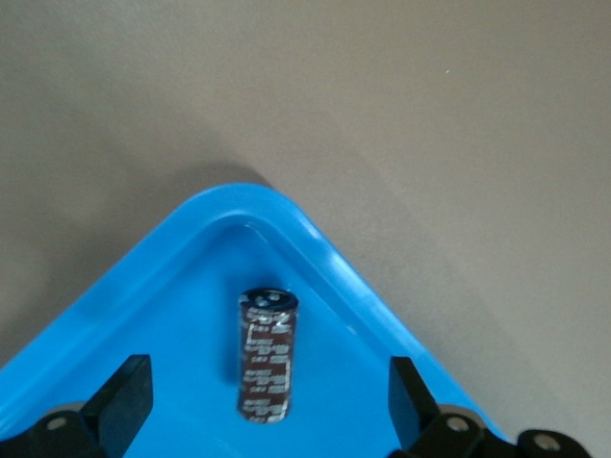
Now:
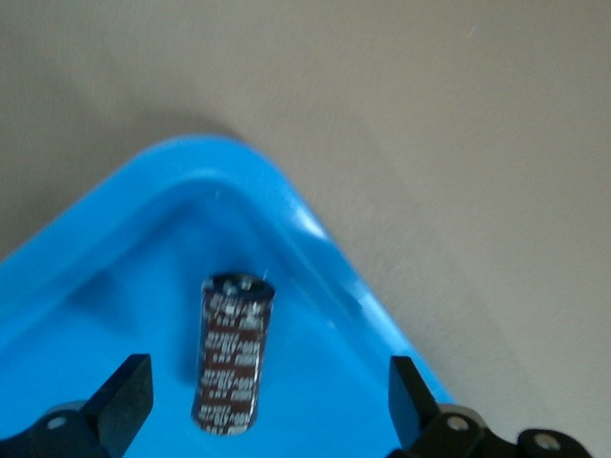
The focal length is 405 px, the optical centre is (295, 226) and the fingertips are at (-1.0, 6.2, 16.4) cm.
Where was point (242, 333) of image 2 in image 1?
[275, 337]
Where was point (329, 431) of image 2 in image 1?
[354, 418]
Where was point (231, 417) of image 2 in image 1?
[270, 408]
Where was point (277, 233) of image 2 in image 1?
[297, 253]
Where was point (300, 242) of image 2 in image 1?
[316, 259]
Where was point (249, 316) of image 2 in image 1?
[279, 323]
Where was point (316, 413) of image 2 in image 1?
[342, 403]
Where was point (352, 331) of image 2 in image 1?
[367, 332]
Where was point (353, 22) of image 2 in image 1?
[347, 73]
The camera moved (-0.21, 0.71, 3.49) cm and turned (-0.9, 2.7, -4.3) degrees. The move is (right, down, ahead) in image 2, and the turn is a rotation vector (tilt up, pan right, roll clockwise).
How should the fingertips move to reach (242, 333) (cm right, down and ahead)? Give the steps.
Match in image 1: (275, 337)
Lens distortion: small
With the camera's turn undone = (275, 337) rotated by (0.9, -2.7, 4.3) degrees = (248, 328)
Parallax in x = 248 - 242 = 6 px, too small to triangulate
Estimated depth ≈ 15.5 cm
Right of the camera = (x - centre x) × depth / focal length = (242 - 295) × 15.5 / 405 = -2.0 cm
Down from the camera = (y - centre y) × depth / focal length = (333 - 226) × 15.5 / 405 = 4.1 cm
Offset = (right, down, depth) - fingertips = (-2.0, 4.1, 15.5) - (-1.0, 6.2, 16.4) = (-1.0, -2.1, -0.9) cm
Between the fingers? no
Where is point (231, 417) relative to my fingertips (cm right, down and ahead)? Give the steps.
Match in image 1: (270, 408)
Lens distortion: small
With the camera's turn undone = (270, 408) rotated by (0.9, -2.7, 4.3) degrees = (238, 398)
Parallax in y = 398 - 417 = -19 px
Pixels from centre = 398 - 226 = 172 px
Depth = (focal length × move down - pixels from centre × move ahead) / parallax = (405 × 0.71 - 172 × 3.49) / (-19) = (287.55 - 600.28) / (-19) = -312.73 / (-19) = 16.5 cm
Right of the camera = (x - centre x) × depth / focal length = (231 - 295) × 16.5 / 405 = -2.6 cm
Down from the camera = (y - centre y) × depth / focal length = (417 - 226) × 16.5 / 405 = 7.8 cm
Offset = (right, down, depth) - fingertips = (-2.6, 7.8, 16.5) - (-1.0, 6.2, 16.4) = (-1.6, 1.6, 0.1) cm
Between the fingers? maybe
